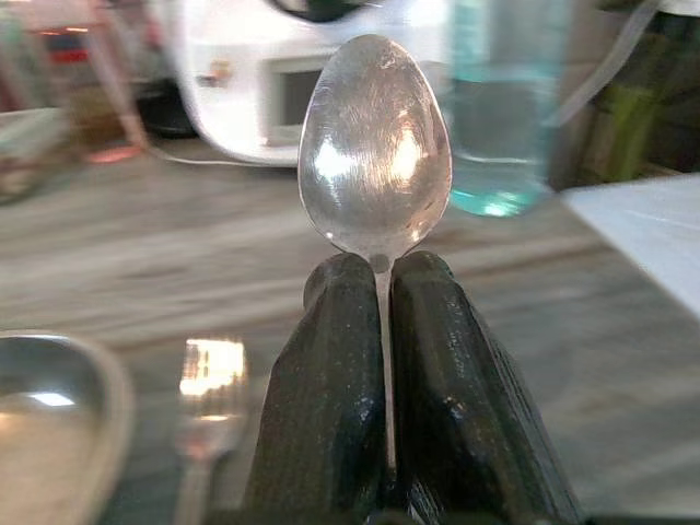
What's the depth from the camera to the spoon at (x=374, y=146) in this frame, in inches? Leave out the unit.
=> 4.6
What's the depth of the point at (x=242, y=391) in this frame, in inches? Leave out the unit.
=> 7.1
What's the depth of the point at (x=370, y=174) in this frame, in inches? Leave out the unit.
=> 4.6
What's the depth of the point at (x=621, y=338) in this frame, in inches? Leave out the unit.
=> 7.4
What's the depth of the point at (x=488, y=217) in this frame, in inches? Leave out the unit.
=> 11.3
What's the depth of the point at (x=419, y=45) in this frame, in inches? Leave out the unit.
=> 14.4
